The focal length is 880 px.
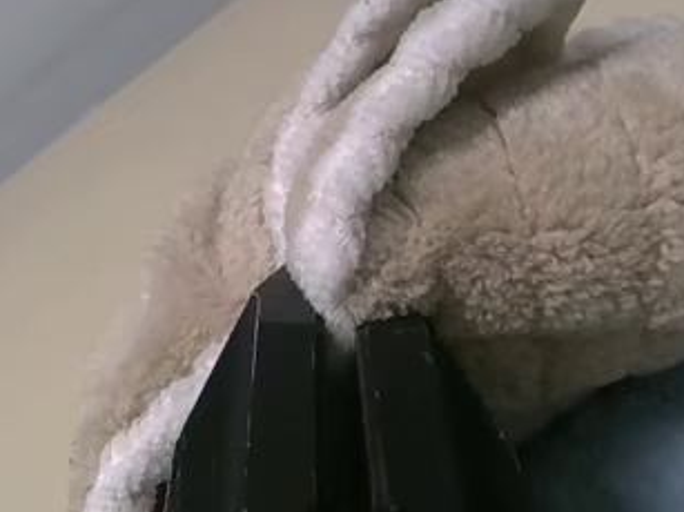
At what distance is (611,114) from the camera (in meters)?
0.12

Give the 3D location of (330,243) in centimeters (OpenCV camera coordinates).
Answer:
(-0.2, -0.2, 11.1)

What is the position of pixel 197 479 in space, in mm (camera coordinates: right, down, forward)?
(-15, 22, 88)

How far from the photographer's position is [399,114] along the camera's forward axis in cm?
11.4

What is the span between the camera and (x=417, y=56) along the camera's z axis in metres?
0.12

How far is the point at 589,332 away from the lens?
12.2cm

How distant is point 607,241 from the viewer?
11.5 cm

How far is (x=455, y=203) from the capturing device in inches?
4.55

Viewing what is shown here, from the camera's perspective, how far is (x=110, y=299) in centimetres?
51.7

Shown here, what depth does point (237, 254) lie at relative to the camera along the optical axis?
131 millimetres

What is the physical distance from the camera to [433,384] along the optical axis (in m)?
0.10

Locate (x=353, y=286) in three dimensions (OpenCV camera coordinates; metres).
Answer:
(0.001, 0.004, 0.112)
